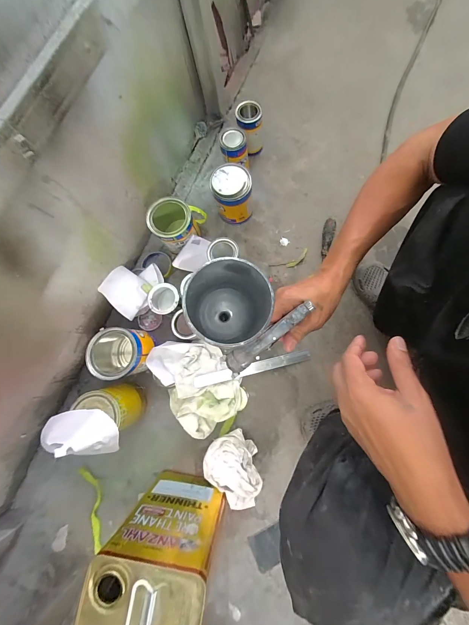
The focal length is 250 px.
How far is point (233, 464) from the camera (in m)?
0.558
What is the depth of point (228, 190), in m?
0.651
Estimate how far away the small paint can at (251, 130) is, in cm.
75.2
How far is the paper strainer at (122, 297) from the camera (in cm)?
63.6
